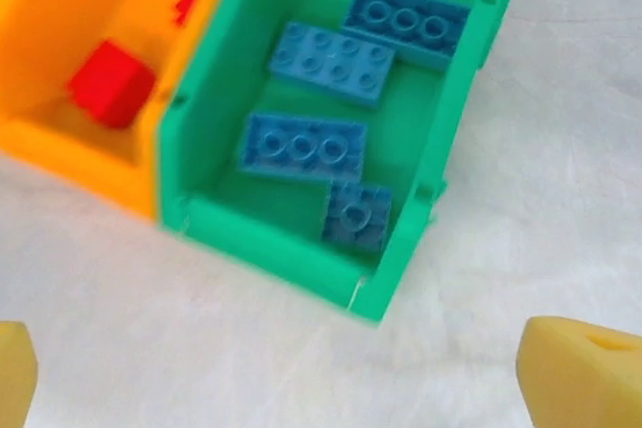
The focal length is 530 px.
> To look directly at the red lego at <110, 81>, should a person facing the camera head-on turn left or right?
Options: left | right
right
> Would nudging the camera leftward bring the red lego at <110, 81> closer to the middle of the view?
Options: no | yes
yes
